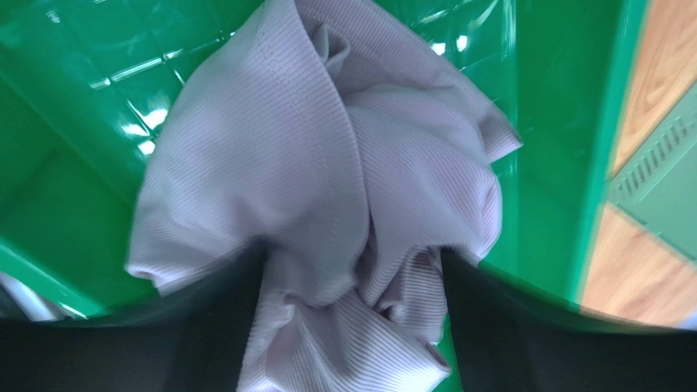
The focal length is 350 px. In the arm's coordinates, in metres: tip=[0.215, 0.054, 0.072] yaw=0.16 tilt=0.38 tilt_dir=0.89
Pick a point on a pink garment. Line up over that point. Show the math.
Pink garment: pixel (332, 140)
Where the gripper would land: (351, 244)
Error right in the image ≈ -0.009 m
Error up in the image ≈ 0.052 m
Image right, in the arm's axes = (cos(yaw), sin(yaw)) = (cos(0.16), sin(0.16)) = (0.987, 0.159)
Image up, in the arm's axes = (-sin(yaw), cos(yaw)) = (-0.159, 0.987)
Move = error right × image right + error up × image up = -0.009 × (0.987, 0.159) + 0.052 × (-0.159, 0.987) = (-0.017, 0.050) m
New position = tip + move = (0.215, 0.054) + (-0.017, 0.050) = (0.198, 0.104) m
Length of the move = √((-0.017)² + 0.050²) = 0.053 m
Lined up to begin with (within 0.02 m)? 0.053 ≥ 0.02, so no
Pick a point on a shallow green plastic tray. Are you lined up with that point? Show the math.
Shallow green plastic tray: pixel (100, 56)
Where the gripper would land: (351, 244)
Error right in the image ≈ -0.088 m
Error up in the image ≈ 0.065 m
Image right, in the arm's axes = (cos(yaw), sin(yaw)) = (cos(0.16), sin(0.16)) = (0.987, 0.159)
Image up, in the arm's axes = (-sin(yaw), cos(yaw)) = (-0.159, 0.987)
Move = error right × image right + error up × image up = -0.088 × (0.987, 0.159) + 0.065 × (-0.159, 0.987) = (-0.097, 0.050) m
New position = tip + move = (0.215, 0.054) + (-0.097, 0.050) = (0.118, 0.104) m
Length of the move = √((-0.097)² + 0.050²) = 0.109 m
Lined up (within 0.02 m)? 0.109 ≥ 0.02, so no
